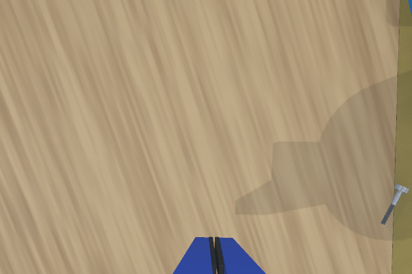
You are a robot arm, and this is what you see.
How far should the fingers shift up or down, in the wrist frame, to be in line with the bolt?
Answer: 0.013 metres up
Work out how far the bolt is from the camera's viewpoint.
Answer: about 0.205 metres
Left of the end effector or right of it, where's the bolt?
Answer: right
